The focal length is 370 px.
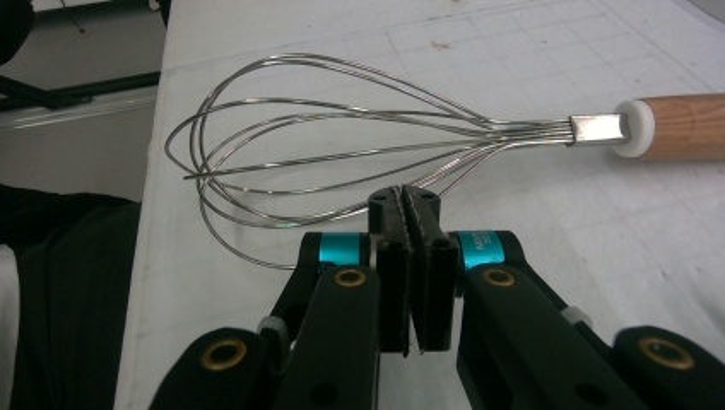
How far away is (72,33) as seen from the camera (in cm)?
138.1

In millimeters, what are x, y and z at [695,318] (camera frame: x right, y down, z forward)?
(97, 34, 108)

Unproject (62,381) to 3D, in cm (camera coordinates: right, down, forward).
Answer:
(-18.7, 11.1, 23.0)

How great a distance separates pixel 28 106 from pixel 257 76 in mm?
1350

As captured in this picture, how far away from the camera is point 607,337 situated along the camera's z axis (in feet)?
0.35

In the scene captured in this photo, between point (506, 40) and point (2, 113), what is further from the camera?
point (2, 113)

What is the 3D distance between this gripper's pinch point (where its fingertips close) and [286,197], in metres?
0.05

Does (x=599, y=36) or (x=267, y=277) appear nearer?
(x=267, y=277)

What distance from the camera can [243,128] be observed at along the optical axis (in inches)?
6.49

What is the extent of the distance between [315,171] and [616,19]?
0.18 metres

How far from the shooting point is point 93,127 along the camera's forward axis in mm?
1065

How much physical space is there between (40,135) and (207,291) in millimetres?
1296

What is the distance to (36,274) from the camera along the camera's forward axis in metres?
0.26

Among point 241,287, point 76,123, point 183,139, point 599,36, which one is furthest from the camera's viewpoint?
point 76,123

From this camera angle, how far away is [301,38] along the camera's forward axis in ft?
0.67

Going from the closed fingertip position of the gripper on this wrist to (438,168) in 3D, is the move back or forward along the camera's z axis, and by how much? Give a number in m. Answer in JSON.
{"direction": "forward", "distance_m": 0.033}

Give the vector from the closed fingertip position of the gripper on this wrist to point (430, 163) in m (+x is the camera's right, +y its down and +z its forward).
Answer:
(0.018, -0.023, 0.035)

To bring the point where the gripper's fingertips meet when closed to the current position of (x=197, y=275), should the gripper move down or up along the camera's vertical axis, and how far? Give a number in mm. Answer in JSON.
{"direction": "down", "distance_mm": 18}

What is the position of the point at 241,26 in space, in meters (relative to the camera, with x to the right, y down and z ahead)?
(-0.070, -0.103, 0.215)

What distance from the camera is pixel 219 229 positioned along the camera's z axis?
0.14 metres

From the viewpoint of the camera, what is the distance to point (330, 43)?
0.20 m

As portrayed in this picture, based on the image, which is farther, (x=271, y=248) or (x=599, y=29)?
(x=599, y=29)

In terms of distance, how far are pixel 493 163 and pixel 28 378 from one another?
0.30 meters

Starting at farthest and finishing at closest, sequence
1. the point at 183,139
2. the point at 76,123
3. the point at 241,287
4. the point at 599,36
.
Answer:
the point at 76,123 → the point at 599,36 → the point at 183,139 → the point at 241,287

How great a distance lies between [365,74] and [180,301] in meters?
0.13

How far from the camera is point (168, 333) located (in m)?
0.12

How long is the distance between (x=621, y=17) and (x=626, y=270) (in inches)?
6.14
